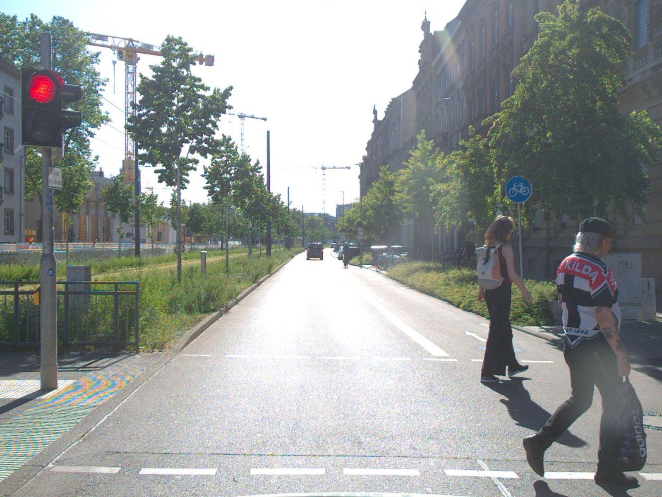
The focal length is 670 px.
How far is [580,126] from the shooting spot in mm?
15417

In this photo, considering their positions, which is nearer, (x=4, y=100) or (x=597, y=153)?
(x=597, y=153)

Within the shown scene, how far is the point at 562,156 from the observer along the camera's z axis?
48.7 feet

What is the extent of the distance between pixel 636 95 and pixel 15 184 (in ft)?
162

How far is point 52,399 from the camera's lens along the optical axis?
658 centimetres

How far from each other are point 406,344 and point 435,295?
12.4m

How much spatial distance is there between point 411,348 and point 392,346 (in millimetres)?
325

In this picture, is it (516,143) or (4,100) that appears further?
(4,100)

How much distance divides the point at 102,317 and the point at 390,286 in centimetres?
1762

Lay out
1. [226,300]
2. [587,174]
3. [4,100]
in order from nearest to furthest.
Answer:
[587,174] → [226,300] → [4,100]

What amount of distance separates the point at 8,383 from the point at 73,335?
257 centimetres

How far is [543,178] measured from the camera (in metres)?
15.0

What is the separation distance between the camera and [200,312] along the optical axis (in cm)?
1288

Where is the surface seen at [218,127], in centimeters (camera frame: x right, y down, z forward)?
(-284, -292, 1689)

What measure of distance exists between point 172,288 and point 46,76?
9.12m

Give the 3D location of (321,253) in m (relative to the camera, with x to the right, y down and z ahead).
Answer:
(-1.09, 0.54, 73.96)

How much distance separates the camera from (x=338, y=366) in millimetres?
8671

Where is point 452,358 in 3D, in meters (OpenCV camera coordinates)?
(1.74, 1.50, 9.61)

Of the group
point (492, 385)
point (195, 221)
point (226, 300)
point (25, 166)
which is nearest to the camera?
point (492, 385)

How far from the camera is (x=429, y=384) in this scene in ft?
25.3

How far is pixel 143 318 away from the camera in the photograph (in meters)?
10.7

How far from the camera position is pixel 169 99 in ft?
52.5

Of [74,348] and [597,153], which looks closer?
[74,348]
